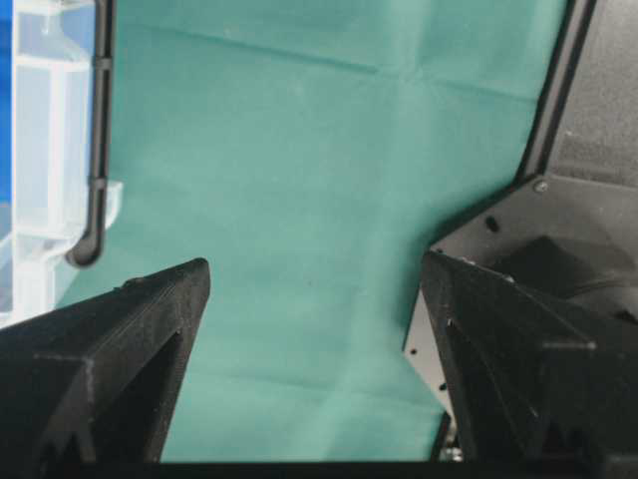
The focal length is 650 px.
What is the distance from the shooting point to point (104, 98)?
30.9 centimetres

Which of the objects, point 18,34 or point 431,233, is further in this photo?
point 431,233

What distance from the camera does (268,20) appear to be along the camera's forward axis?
15.56 inches

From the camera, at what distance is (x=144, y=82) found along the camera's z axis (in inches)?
15.95

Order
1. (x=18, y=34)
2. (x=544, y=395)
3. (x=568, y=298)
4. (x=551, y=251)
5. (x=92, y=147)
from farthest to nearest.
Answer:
(x=551, y=251)
(x=568, y=298)
(x=92, y=147)
(x=18, y=34)
(x=544, y=395)

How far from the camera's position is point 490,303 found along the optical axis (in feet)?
0.378

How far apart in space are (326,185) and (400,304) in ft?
0.350

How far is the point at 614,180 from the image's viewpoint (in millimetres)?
418

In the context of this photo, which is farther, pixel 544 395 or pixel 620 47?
pixel 620 47

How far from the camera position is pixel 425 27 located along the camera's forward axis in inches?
15.87

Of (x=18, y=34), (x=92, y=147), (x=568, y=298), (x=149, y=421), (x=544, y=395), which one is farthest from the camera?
(x=568, y=298)

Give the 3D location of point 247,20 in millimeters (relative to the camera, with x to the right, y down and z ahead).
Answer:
(-41, -138, 395)

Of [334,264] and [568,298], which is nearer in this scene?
[568,298]

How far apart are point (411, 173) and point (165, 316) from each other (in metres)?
0.327

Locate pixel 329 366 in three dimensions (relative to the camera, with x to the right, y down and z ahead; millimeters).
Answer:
(11, 90, 491)

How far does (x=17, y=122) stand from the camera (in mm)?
253

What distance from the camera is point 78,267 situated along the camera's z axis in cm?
33.8

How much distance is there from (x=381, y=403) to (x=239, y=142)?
23.1 cm

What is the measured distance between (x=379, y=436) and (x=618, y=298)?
0.750ft

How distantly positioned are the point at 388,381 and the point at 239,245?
158 mm

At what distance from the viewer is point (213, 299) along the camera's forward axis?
0.465 metres

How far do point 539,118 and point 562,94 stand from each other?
0.066 feet

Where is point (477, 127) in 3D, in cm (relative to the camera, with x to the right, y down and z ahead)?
(10.7, -8.0, 42.8)
